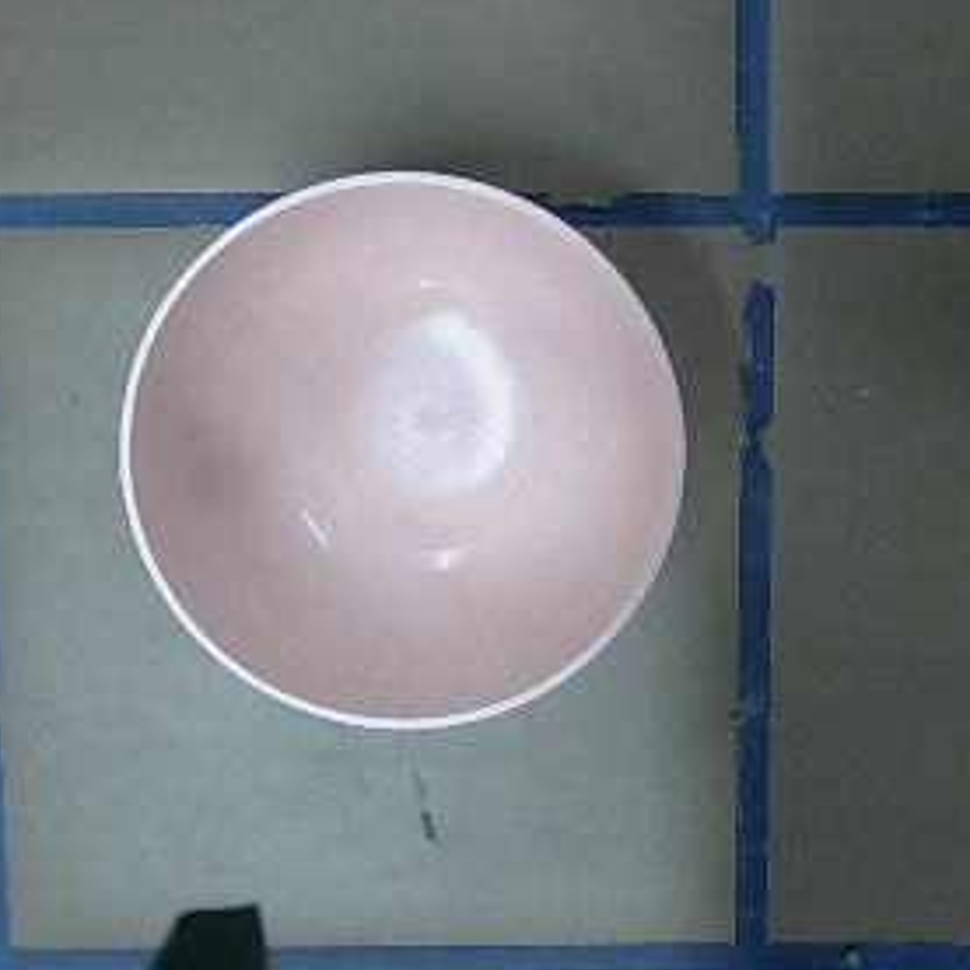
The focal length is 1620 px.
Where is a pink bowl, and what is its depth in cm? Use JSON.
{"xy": [400, 435], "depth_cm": 48.8}
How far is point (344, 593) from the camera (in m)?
0.476
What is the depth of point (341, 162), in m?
0.486
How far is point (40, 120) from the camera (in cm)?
48.2
